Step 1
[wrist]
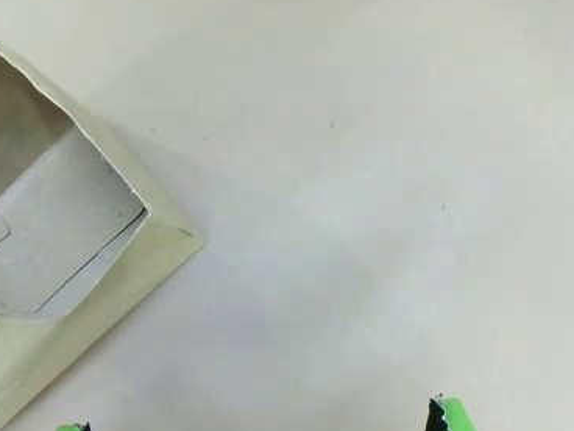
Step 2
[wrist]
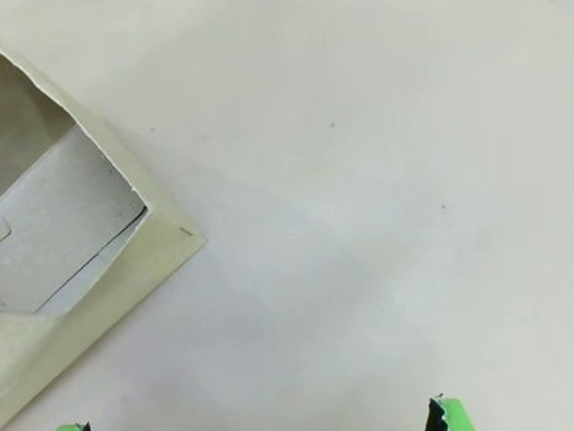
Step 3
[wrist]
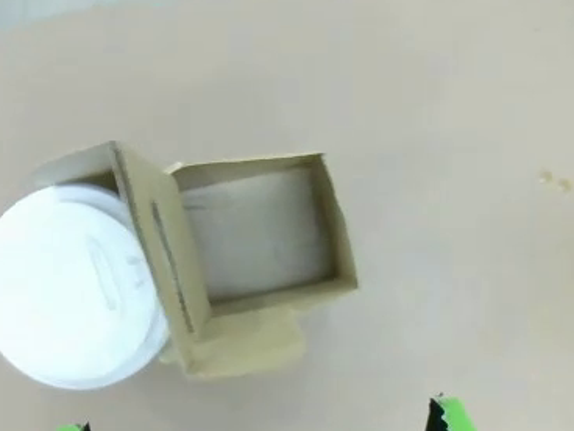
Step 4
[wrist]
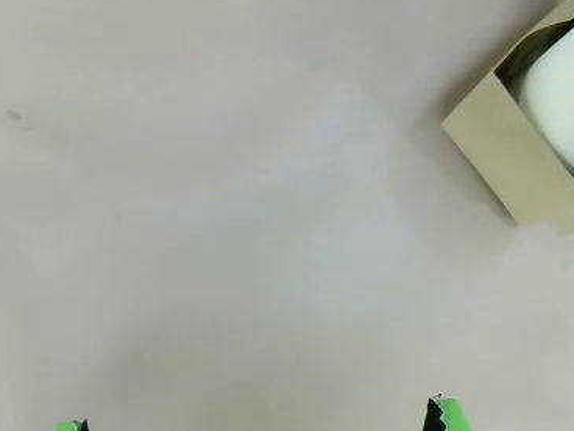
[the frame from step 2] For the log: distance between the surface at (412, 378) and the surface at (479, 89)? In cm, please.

Approx. 13.5 centimeters.

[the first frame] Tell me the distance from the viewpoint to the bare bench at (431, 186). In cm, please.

Approx. 24.4 centimeters.

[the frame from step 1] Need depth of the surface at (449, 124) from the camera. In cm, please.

Approx. 24.9 centimeters.

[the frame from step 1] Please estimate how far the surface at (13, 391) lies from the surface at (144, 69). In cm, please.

Approx. 15.7 centimeters.

